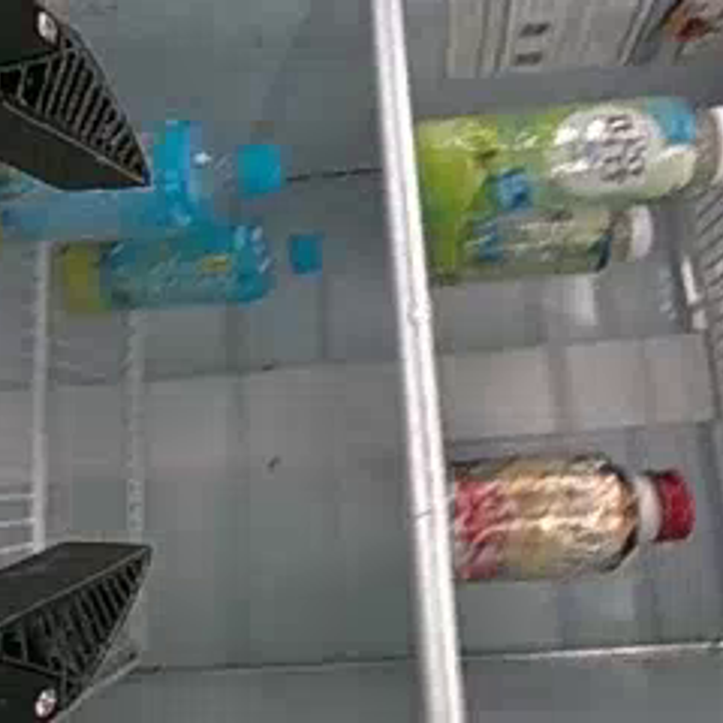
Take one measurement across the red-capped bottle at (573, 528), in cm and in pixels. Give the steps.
Actual size ~ 6.1 cm
Edges: (570, 455), (575, 576)
Apparent size = sqrt((575 - 570)**2 + (576 - 455)**2) = 121 px
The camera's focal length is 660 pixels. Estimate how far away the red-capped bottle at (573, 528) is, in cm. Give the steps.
Depth = focal length * actual size / apparent size = 660 * 6.1 / 121 = 33.3 cm
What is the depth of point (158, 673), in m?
0.589
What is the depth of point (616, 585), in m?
0.600
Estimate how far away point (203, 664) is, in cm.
60.5
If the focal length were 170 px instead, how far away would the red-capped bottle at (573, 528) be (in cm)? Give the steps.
Depth = focal length * actual size / apparent size = 170 * 6.1 / 121 = 8.6 cm
